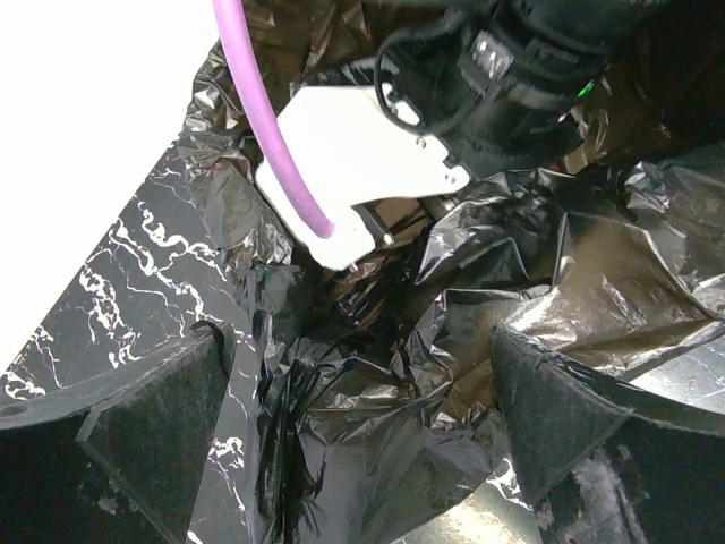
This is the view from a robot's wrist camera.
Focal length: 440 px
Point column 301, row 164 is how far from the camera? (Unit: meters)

Maybe 0.165 meters.

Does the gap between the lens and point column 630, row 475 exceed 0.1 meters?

Nope

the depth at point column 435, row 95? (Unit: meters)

Roughly 0.195 meters.

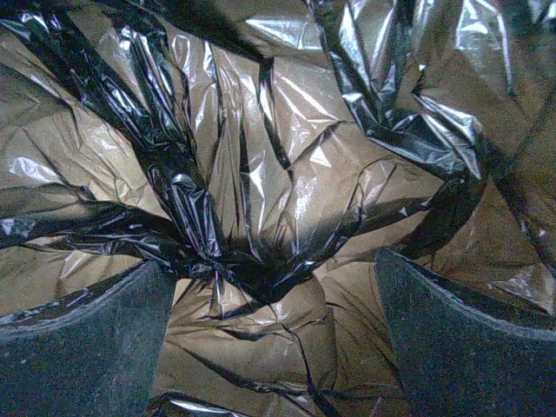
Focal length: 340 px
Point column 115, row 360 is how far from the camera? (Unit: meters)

Maybe 0.090 meters.

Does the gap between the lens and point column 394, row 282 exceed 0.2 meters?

Nope

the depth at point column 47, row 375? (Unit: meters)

Roughly 0.063 meters.

